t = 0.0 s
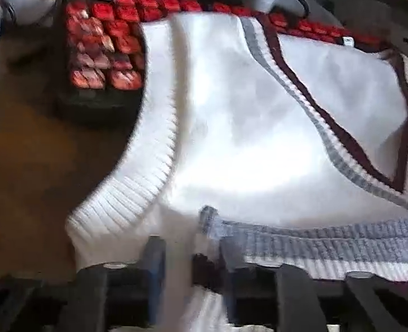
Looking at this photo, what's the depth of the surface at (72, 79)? The distance from the camera to the surface at (72, 79) comes out to 22.7 cm.
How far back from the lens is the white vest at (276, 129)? Looking through the camera, the white vest at (276, 129) is about 24.8 cm away.
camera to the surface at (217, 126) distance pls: Along the camera's viewing axis, the surface at (217, 126) is 23.1 cm out.
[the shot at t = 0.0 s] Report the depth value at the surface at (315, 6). The distance from the camera to the surface at (315, 6) comes out to 46.9 cm.
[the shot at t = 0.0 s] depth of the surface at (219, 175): The surface at (219, 175) sits 21.8 cm from the camera.
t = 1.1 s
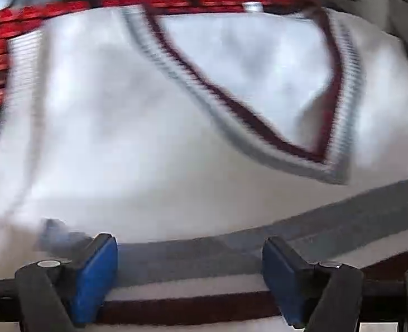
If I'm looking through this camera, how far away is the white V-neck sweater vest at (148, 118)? Seen from the camera, the white V-neck sweater vest at (148, 118) lies at a depth of 22.3 cm.
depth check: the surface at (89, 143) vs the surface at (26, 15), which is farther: Of the surface at (89, 143) and the surface at (26, 15), the more remote from the camera is the surface at (26, 15).
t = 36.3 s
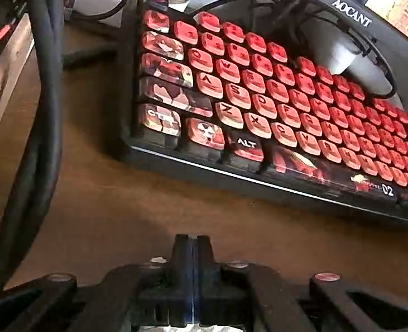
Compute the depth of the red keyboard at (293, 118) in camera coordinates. The depth of the red keyboard at (293, 118) is 24.7 cm.
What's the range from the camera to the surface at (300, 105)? The camera depth at the surface at (300, 105) is 26.1 cm.
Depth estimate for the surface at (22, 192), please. Judging by eye, the surface at (22, 192) is 10.7 cm from the camera.
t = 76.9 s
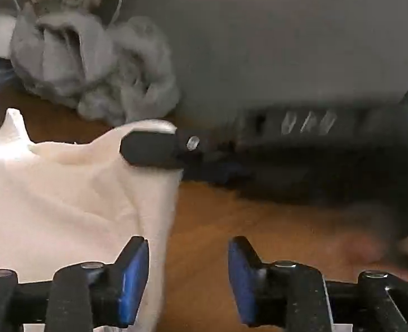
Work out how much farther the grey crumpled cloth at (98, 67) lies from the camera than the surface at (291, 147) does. The grey crumpled cloth at (98, 67) sits deeper in the scene than the surface at (291, 147), by 21.3 cm.
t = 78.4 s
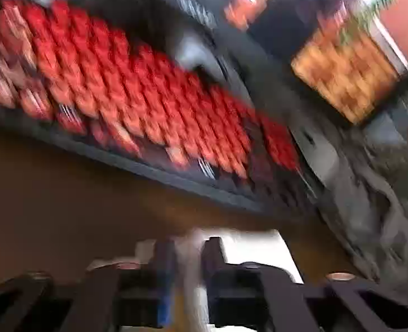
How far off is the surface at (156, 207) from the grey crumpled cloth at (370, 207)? The 3D distance between the grey crumpled cloth at (370, 207) and the surface at (156, 207) comes to 31.6 cm.
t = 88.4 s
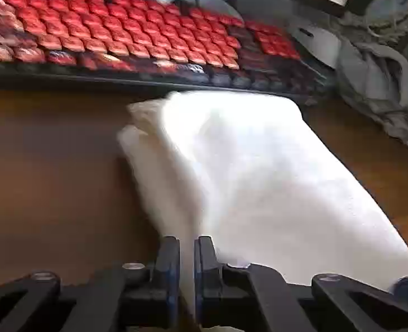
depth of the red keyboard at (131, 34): The red keyboard at (131, 34) sits 34.2 cm from the camera.
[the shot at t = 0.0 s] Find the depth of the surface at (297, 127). The camera sees the surface at (297, 127) at a depth of 25.6 cm.
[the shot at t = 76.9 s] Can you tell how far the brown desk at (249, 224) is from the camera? The range from the camera to the brown desk at (249, 224) is 33.9 cm.
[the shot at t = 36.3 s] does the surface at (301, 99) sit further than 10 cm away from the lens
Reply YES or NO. YES
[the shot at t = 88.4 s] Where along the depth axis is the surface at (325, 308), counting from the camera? In camera coordinates, the surface at (325, 308) has a depth of 8.8 cm.
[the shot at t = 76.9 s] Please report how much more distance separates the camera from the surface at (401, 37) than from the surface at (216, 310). Measured from the camera, the surface at (401, 37) sits behind the surface at (216, 310) by 10.7 cm.
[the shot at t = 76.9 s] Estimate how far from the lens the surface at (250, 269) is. The distance from the camera to the surface at (250, 269) is 11.3 cm.
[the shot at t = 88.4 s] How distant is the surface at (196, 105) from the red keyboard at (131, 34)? The segment joining the red keyboard at (131, 34) and the surface at (196, 105) has a length of 14.4 cm.
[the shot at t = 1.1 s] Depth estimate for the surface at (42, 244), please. The distance from the camera to the surface at (42, 244) is 16.0 cm.
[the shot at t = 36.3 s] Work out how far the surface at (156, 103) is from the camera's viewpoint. The range from the camera to the surface at (156, 103) is 19.4 cm.
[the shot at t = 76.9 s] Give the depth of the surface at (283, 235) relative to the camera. The distance from the camera to the surface at (283, 235) is 33.8 cm.
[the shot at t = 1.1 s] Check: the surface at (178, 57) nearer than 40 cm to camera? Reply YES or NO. YES
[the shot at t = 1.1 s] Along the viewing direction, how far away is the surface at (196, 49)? The surface at (196, 49) appears at a camera distance of 26.9 cm.
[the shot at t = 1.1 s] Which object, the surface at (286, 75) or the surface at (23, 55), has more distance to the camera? Of the pair the surface at (286, 75) and the surface at (23, 55), the one farther out is the surface at (286, 75).
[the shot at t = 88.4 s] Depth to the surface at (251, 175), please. The distance between the lens and the surface at (251, 175) is 21.0 cm.
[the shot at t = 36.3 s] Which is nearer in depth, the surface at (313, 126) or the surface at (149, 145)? The surface at (313, 126) and the surface at (149, 145) differ in depth, and the closer of them is the surface at (149, 145).
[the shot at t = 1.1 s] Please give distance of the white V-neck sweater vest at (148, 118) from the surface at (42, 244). The segment joining the white V-neck sweater vest at (148, 118) and the surface at (42, 244) has a length of 9.2 cm.
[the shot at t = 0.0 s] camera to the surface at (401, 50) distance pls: Measured from the camera, the surface at (401, 50) is 47.9 cm away.
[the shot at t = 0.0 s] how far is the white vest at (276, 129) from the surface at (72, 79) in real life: The surface at (72, 79) and the white vest at (276, 129) are 12.4 cm apart.
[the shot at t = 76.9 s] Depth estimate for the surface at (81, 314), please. The estimated depth of the surface at (81, 314) from the camera is 7.8 cm.
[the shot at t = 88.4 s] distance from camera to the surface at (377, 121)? The distance from the camera to the surface at (377, 121) comes out to 50.7 cm.
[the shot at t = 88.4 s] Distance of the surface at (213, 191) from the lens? The camera is separated from the surface at (213, 191) by 19.3 cm.
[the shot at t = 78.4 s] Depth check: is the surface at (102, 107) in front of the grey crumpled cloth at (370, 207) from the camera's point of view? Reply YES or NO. YES
